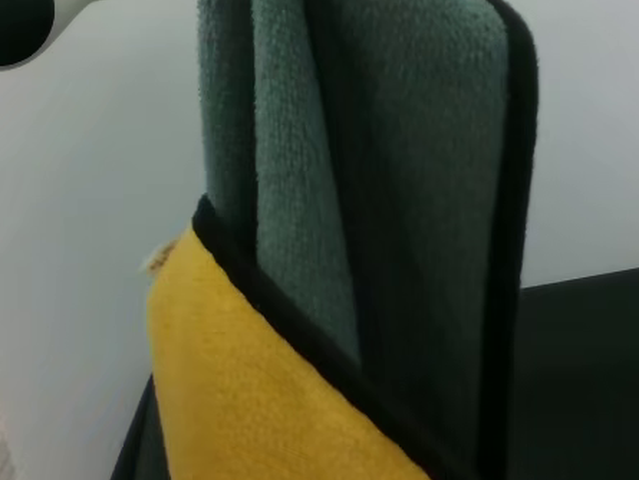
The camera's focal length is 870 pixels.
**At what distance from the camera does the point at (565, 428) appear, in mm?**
~630mm.

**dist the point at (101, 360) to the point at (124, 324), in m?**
~0.045m.

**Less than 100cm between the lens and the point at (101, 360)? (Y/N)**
Y.

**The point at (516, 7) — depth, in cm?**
~80.0cm.

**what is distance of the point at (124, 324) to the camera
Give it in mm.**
~857mm.

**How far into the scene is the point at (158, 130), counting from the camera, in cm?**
~80.3cm.

